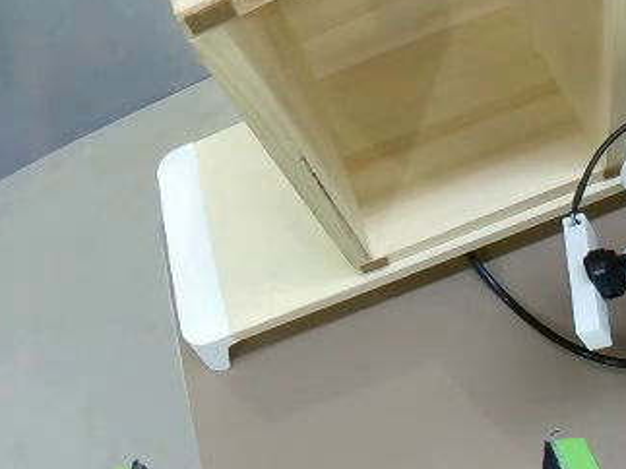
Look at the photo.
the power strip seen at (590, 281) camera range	34.6 centimetres
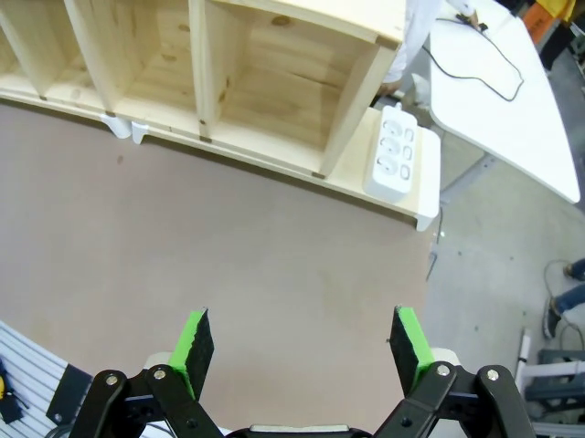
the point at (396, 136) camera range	54.1 centimetres
